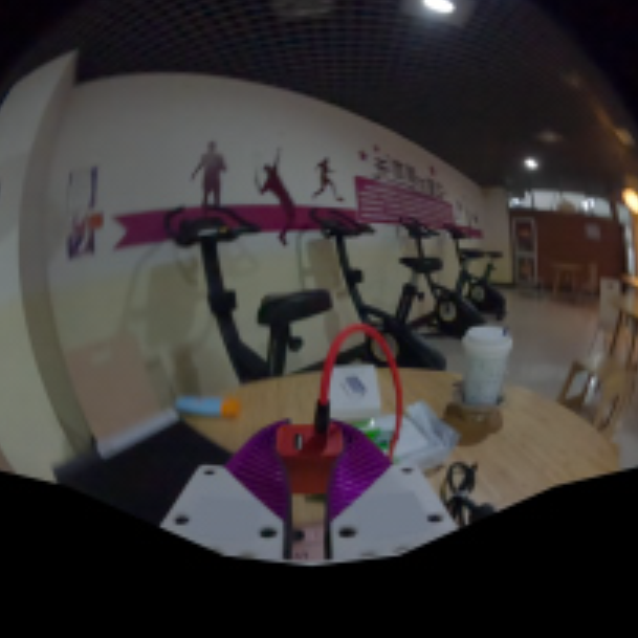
How far back from the lens is the spot at pixel (155, 165), in feet? Spell it out. Four feet.
How far back from the lens is the spot at pixel (80, 300), in feet? Spell it out. Four feet.
How far back from the lens is the spot at pixel (105, 460), in feet? Spell it out. One foot.
How far back from the lens is the spot at pixel (454, 180), in feet? Spell it out. Fourteen feet.
